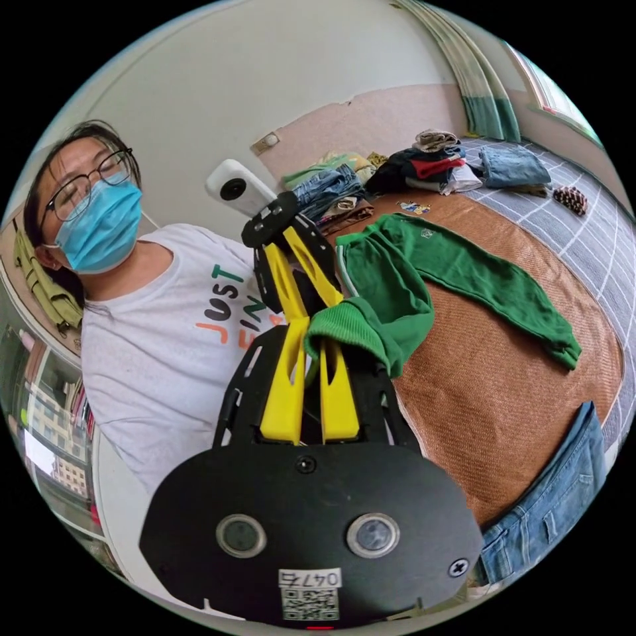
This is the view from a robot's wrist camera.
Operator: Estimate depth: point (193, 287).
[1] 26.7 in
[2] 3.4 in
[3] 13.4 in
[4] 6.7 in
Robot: [3]
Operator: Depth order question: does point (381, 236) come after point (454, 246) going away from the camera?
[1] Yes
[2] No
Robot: [1]
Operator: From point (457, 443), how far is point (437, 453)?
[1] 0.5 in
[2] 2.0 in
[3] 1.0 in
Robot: [2]
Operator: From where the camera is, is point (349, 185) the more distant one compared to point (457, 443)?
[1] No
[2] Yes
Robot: [2]
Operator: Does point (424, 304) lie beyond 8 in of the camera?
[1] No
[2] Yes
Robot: [2]
